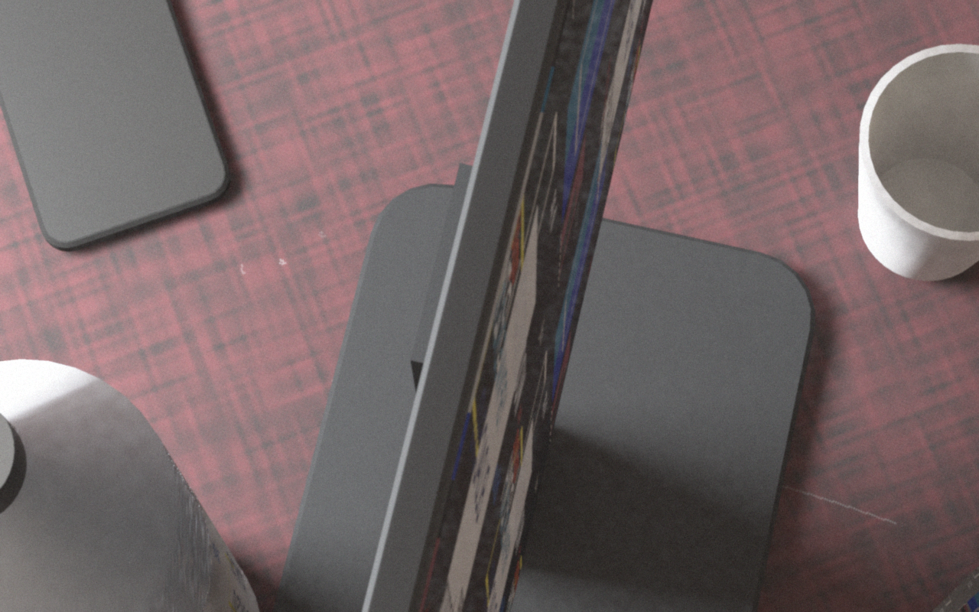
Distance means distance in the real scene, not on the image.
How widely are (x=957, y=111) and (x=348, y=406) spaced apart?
0.248 metres

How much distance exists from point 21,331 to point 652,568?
25.2cm

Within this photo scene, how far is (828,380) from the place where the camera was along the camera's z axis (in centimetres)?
91.9

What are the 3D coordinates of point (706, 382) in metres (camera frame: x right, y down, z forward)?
(0.080, 0.028, 0.909)

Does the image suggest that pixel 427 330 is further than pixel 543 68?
Yes

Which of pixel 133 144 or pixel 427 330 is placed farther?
pixel 133 144

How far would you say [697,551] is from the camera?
2.924 feet

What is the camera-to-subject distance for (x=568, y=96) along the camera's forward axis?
1.535ft

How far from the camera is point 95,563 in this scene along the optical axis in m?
0.644

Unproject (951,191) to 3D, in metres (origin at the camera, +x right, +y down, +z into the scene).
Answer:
(0.175, -0.043, 0.934)

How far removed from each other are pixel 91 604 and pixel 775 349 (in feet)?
1.123

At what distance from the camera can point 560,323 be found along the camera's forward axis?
643 millimetres

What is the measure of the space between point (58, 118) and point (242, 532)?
176mm

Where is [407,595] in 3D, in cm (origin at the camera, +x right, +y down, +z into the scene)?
(-1.3, 4.5, 37.9)

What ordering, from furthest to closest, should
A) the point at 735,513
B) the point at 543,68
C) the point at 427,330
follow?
the point at 735,513
the point at 427,330
the point at 543,68

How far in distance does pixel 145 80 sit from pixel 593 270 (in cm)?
18.8

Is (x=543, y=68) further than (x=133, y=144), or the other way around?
(x=133, y=144)

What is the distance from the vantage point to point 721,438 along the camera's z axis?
2.961 ft

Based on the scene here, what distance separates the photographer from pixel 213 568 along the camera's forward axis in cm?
75.0

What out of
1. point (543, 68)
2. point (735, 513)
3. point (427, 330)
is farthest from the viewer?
point (735, 513)

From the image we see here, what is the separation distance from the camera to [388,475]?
0.900 metres

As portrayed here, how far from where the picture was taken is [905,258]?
900 mm

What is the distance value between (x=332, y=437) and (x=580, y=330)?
3.93 inches
